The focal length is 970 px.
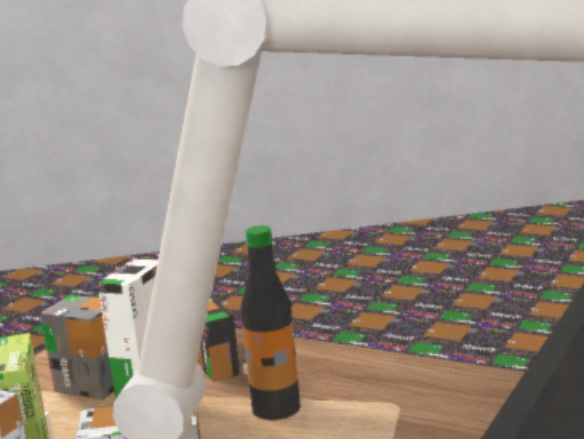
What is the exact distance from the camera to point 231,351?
49.93 inches

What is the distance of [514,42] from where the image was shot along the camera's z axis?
75.0 cm

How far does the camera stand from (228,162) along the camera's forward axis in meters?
0.837

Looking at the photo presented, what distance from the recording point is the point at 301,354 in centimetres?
132.6

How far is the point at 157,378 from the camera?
2.971 feet

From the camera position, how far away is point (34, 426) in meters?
0.961

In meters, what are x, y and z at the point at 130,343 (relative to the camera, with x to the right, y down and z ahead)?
(-0.189, 0.145, 1.130)

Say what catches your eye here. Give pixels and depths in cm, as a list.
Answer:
- bottle (268, 334): 112.4 cm

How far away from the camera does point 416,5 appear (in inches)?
29.89

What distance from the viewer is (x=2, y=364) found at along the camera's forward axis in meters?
0.957
